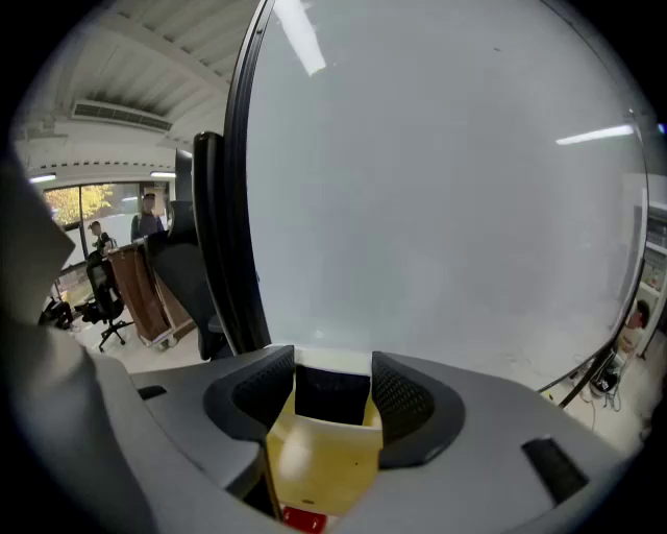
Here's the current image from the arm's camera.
Q1. Say whether the surface at (249, 385) sits closer to the lens than the surface at (311, 200) does.
Options: Yes | No
A1. Yes

Q2. Nearer to camera: the surface at (413, 300), or the surface at (419, 164)?
Options: the surface at (413, 300) | the surface at (419, 164)
A2. the surface at (419, 164)

Q3. The surface at (406, 216) — depth?
Options: 85 millimetres | 43 millimetres | 61 millimetres
A3. 85 millimetres

Q4. From where this photo was taken, how far away is the surface at (243, 135)?
Options: 160 millimetres | 82 millimetres | 43 millimetres
A4. 82 millimetres

